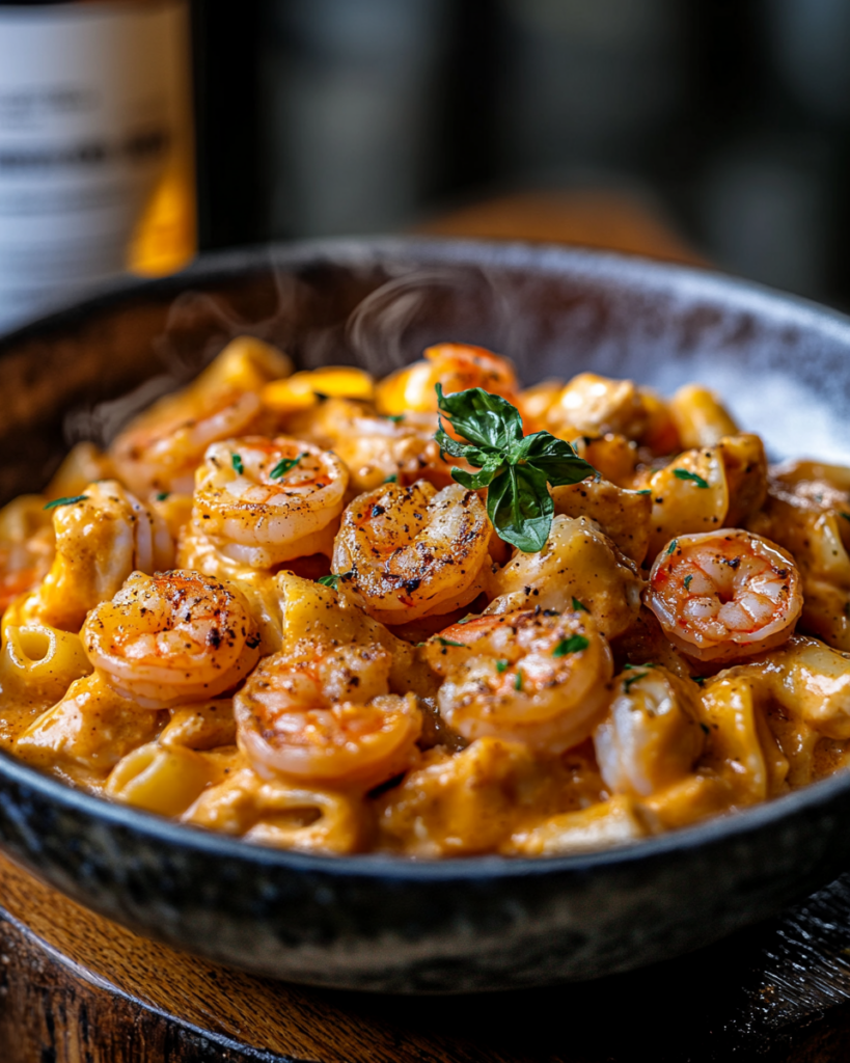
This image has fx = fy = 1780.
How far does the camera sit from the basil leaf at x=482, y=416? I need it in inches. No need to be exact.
18
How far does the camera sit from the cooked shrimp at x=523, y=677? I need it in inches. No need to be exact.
16
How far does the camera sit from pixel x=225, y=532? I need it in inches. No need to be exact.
18
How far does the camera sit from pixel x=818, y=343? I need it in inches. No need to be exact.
22
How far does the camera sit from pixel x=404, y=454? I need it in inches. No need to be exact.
19
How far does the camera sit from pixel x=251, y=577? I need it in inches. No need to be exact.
18
